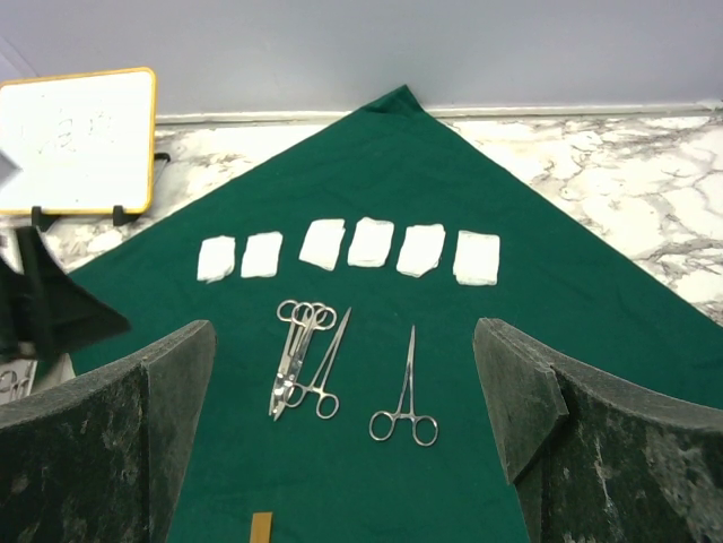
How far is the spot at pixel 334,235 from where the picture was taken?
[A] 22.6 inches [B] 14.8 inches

[A]

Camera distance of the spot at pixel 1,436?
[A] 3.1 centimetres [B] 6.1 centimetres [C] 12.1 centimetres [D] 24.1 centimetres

[B]

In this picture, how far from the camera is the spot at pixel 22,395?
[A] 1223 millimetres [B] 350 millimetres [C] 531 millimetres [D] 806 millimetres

[C]

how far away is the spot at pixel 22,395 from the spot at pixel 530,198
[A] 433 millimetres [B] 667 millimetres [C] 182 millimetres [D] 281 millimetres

[B]

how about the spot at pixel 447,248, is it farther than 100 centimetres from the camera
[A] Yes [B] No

[B]

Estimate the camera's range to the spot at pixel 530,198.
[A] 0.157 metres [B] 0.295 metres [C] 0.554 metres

[C]

